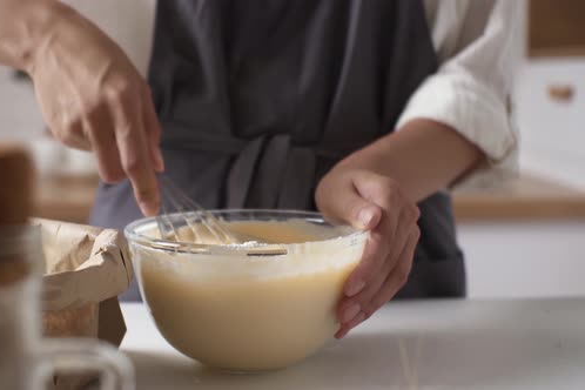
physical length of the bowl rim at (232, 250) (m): 0.187
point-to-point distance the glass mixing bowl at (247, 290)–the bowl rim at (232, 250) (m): 0.034
